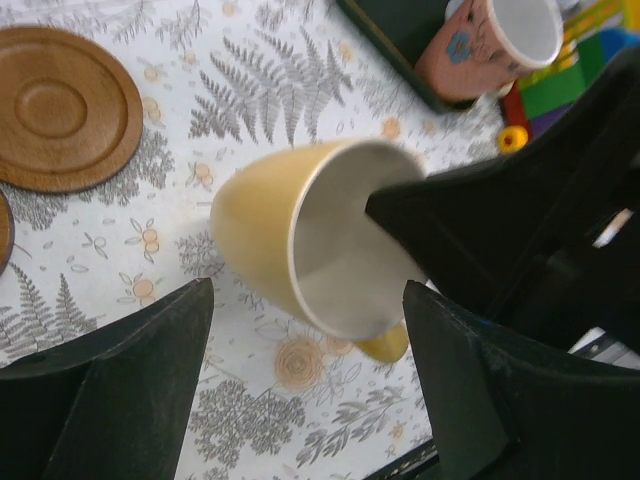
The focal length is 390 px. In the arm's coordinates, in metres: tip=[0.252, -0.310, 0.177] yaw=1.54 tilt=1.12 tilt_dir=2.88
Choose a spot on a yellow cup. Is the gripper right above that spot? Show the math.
Yellow cup: pixel (292, 227)
Going straight down, the gripper lands at: (218, 303)
Gap right in the image ≈ -0.015 m (measured in the arm's xy plane; from this camera angle, the point appears right of the landing spot)
Gap up in the image ≈ 0.020 m
Image right, in the arm's axes = (cos(yaw), sin(yaw)) = (cos(1.54), sin(1.54)) = (0.031, 1.000)
Image up, in the arm's axes = (-sin(yaw), cos(yaw)) = (-1.000, 0.031)
Move = gap right × image right + gap up × image up = -0.015 × (0.031, 1.000) + 0.020 × (-1.000, 0.031) = (-0.020, -0.014) m
Goal = tip + move = (0.252, -0.310) + (-0.020, -0.014) = (0.232, -0.324) m
Length of the move = √((-0.020)² + (-0.014)²) = 0.024 m
Lined up (within 0.02 m)? 0.024 ≥ 0.02, so no
